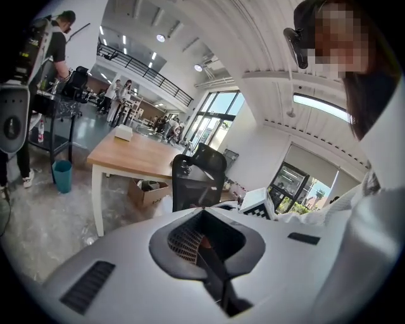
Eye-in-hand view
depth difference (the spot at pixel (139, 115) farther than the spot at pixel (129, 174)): 4.7 m
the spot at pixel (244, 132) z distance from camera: 3.5 m
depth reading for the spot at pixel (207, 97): 6.0 m
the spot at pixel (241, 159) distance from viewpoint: 3.4 m
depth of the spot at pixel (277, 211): 2.4 m
